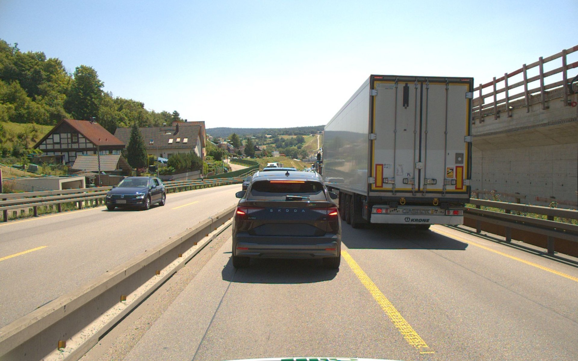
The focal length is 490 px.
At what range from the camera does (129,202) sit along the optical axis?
73.4ft

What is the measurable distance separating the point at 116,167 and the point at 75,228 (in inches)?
2266

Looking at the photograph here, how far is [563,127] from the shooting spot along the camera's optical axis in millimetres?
16386

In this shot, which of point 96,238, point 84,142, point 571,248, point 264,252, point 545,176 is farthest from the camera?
point 84,142

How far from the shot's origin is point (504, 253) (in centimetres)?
1013

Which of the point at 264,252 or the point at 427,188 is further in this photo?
the point at 427,188

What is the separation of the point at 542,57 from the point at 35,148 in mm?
76309

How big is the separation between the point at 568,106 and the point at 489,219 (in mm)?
5553

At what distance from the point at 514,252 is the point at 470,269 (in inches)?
108

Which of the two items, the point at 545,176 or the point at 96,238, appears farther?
the point at 545,176

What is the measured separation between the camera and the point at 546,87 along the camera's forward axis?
16770 mm

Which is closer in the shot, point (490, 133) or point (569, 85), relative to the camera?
point (569, 85)

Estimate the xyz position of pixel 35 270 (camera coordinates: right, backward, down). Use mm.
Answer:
(-4204, -7905, 1449)

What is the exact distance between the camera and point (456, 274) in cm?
776

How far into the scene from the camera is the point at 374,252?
998 cm

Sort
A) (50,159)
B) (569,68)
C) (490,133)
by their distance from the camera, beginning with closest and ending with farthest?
(569,68), (490,133), (50,159)

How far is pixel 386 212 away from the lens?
11.9 metres

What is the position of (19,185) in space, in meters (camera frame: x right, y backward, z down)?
(-26.26, -46.60, 0.70)

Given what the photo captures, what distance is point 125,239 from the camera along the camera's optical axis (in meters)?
12.1

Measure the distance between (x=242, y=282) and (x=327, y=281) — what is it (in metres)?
1.26

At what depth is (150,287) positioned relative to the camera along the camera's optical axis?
6.28 metres

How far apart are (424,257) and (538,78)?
11001mm

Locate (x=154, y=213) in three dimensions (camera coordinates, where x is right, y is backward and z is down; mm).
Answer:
(-5744, -20061, 1417)
